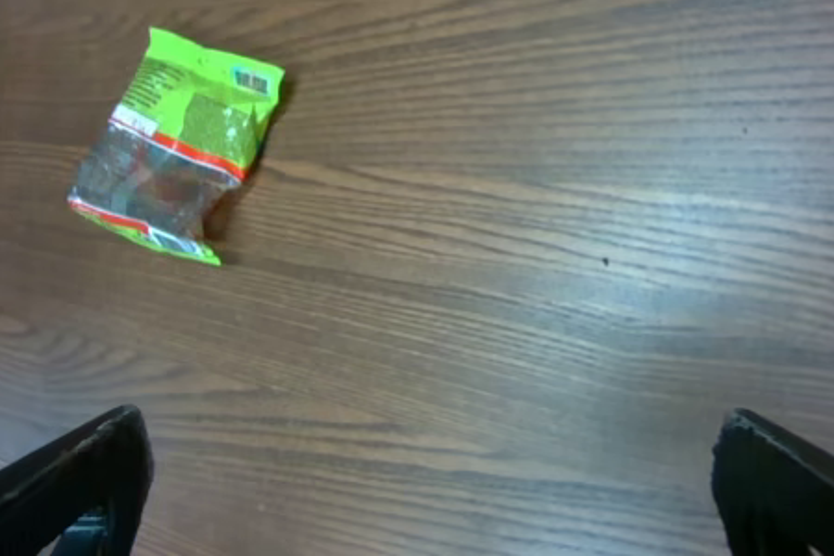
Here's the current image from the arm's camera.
Where does the green packet at x=171, y=156 sit, left or right, with respect to the gripper?
left
Along the approach direction, how far is the green packet at x=171, y=156 past the fingertips in mm?
348
